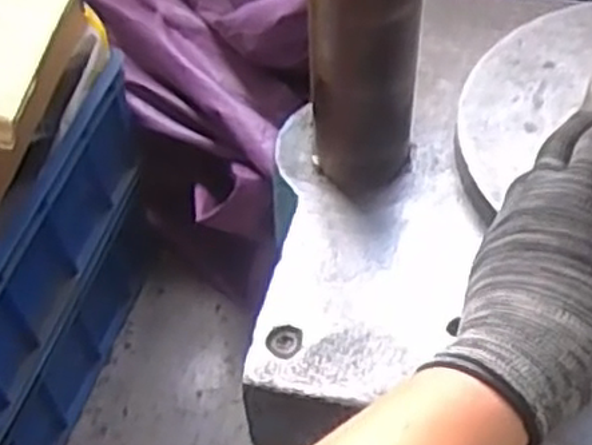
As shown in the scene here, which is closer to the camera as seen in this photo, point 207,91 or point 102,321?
point 207,91

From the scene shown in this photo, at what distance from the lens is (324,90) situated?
1.699 ft

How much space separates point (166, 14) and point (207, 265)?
296 mm

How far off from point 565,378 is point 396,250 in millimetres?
186

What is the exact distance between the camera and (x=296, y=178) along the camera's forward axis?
57.4 cm

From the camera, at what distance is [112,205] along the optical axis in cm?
94.5

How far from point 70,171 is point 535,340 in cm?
58.9

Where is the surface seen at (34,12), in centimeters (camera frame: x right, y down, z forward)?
(-19.6, -15.6, 64.2)

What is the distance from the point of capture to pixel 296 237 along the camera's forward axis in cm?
54.1

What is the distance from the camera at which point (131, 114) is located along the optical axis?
0.964 meters

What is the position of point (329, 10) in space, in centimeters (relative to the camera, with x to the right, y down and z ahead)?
(1.8, -11.5, 47.4)

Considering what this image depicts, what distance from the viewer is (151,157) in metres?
1.011

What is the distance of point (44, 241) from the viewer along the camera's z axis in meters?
0.820

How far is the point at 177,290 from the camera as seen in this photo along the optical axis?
104.3 cm

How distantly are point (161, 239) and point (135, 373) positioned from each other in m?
0.167

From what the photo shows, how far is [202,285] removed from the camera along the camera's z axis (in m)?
1.038

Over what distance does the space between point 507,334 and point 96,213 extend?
0.624 m

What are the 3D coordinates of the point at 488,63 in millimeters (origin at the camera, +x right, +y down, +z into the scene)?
(133, -109, 606)

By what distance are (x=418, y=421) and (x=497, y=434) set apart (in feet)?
0.115
